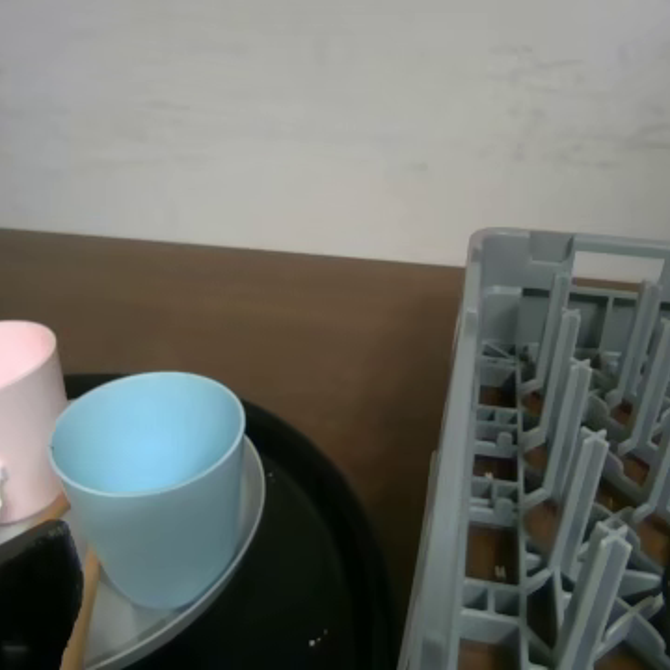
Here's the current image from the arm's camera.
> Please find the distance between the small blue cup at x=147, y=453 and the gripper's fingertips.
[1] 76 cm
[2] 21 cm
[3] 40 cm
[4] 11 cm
[2] 21 cm
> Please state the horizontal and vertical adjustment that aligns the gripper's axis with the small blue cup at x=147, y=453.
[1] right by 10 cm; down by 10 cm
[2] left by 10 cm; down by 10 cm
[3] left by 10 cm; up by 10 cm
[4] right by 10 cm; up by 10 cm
[2] left by 10 cm; down by 10 cm
